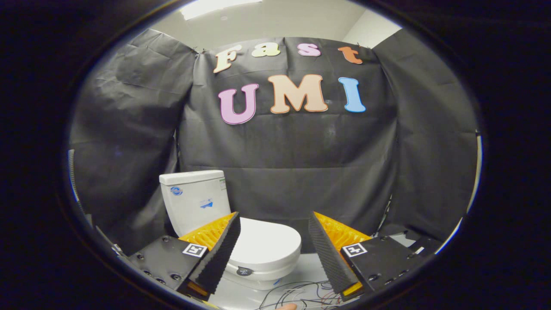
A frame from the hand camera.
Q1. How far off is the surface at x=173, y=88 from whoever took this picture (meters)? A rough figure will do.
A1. ~0.66 meters

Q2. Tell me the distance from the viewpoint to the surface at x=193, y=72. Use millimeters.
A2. ~789 millimeters

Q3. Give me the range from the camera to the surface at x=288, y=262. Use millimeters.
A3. ~373 millimeters

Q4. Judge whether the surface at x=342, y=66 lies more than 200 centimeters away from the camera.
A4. no

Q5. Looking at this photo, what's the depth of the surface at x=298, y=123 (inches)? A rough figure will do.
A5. ~30 inches

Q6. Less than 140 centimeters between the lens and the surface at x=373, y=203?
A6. yes

